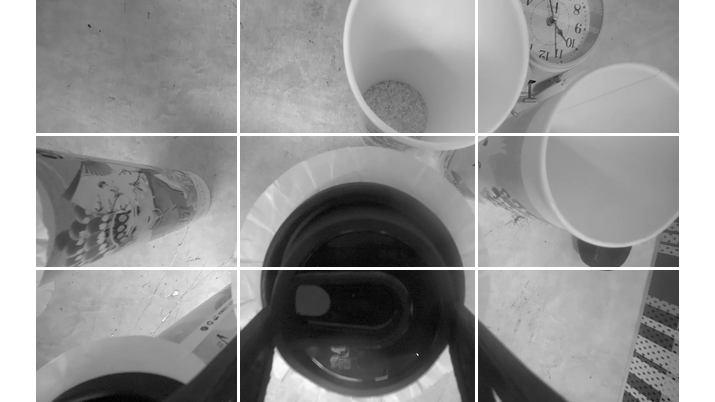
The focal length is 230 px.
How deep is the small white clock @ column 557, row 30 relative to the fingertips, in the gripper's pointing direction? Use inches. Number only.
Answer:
8.8
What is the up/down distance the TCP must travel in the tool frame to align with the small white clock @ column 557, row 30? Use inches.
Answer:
5.1 up
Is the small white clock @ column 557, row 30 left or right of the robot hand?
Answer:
right
